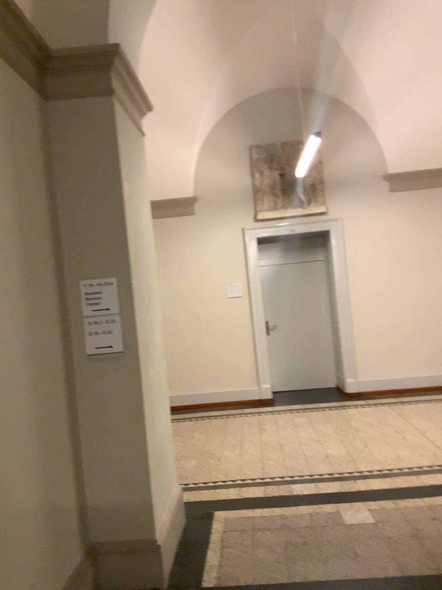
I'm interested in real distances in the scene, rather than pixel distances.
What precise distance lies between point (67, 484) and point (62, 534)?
234 millimetres

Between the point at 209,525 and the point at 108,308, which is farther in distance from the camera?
the point at 209,525

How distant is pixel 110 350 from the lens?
2754 millimetres

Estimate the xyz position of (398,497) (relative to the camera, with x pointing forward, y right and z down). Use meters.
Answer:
(3.50, 1.28, 1.50)

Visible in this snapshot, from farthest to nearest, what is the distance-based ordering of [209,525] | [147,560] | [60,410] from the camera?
[209,525] → [147,560] → [60,410]

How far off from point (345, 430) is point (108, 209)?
3.47 m

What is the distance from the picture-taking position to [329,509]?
3.43 meters

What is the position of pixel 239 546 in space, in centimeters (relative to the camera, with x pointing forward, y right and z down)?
(301, 12, 159)

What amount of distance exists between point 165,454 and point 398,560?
1.45 m

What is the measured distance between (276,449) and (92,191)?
10.1 feet

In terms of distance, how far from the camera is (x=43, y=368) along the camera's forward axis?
2.38 m

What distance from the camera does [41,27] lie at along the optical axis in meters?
2.56

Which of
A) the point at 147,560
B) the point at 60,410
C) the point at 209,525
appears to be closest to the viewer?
the point at 60,410

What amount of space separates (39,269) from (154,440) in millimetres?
1249

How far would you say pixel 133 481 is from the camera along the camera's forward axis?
2775mm

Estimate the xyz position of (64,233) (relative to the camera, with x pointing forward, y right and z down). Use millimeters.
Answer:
(2727, -869, -311)

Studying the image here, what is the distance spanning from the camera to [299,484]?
12.8ft

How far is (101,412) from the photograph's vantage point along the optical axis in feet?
9.02

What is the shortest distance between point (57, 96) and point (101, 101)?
9.4 inches

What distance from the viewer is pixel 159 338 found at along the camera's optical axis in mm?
3295

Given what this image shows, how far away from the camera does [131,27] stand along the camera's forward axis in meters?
2.80

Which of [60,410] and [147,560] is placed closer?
[60,410]
